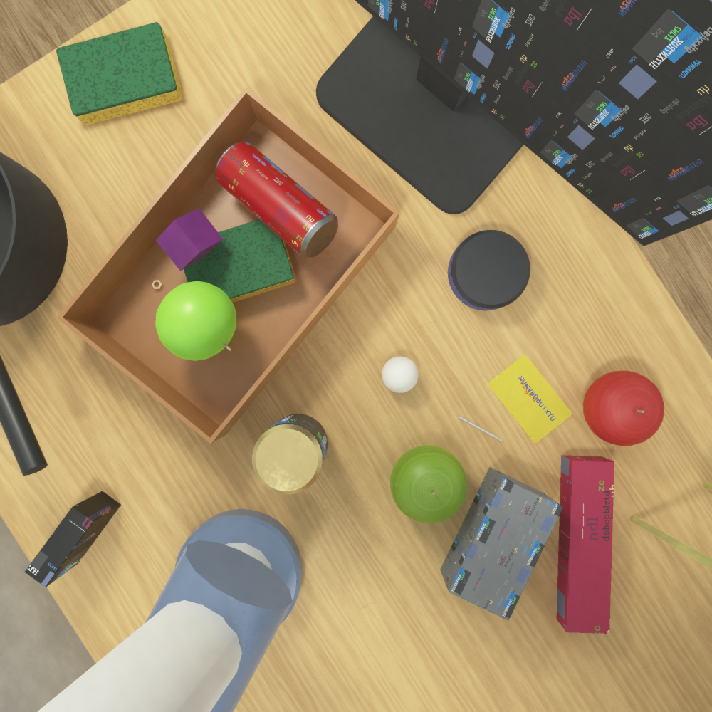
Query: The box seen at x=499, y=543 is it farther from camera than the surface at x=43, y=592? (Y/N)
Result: N
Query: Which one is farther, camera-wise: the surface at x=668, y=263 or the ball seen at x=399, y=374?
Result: the surface at x=668, y=263
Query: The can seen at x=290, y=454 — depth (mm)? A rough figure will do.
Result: ~595 mm
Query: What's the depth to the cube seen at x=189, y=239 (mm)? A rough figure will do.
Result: ~622 mm
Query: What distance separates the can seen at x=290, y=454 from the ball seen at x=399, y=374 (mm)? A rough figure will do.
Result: ~153 mm
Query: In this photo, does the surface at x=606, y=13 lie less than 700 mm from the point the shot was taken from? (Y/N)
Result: Y
